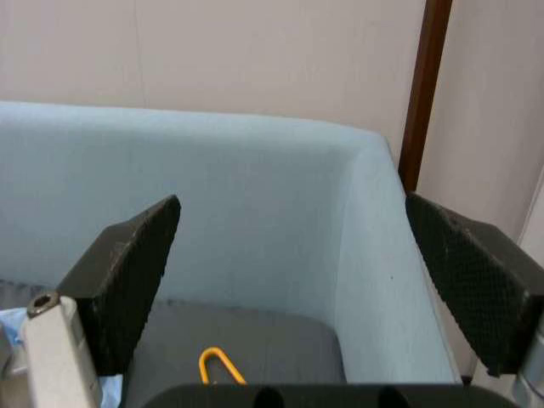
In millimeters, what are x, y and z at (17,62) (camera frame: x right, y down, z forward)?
(-760, -326, 816)

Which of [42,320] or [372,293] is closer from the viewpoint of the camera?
[42,320]

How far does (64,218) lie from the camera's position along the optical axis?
2.440 feet

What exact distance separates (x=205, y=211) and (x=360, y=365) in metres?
0.444

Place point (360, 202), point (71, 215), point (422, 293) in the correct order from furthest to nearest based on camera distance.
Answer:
point (71, 215) > point (360, 202) > point (422, 293)

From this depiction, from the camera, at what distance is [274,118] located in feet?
2.331

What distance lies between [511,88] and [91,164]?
111.6cm

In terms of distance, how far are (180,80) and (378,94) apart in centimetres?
55.4

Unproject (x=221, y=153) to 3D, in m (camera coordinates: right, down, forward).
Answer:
(-0.117, -0.097, 0.672)

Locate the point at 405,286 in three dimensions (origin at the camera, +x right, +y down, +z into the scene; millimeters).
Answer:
(209, 92, 420)

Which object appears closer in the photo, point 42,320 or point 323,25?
point 42,320

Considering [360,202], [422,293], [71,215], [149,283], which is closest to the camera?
[149,283]

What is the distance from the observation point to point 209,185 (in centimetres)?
68.9

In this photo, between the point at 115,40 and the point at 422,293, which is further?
the point at 115,40

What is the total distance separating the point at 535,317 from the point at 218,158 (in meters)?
0.644

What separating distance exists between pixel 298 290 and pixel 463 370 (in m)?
0.776

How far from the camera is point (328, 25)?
705 mm

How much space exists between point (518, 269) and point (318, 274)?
2.106 ft

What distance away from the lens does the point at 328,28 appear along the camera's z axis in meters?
0.708

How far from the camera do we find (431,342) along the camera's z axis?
0.359 meters

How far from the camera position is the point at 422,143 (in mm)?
639

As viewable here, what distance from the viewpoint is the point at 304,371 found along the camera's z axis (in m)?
0.568

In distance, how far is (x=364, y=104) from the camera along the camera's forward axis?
2.468 feet
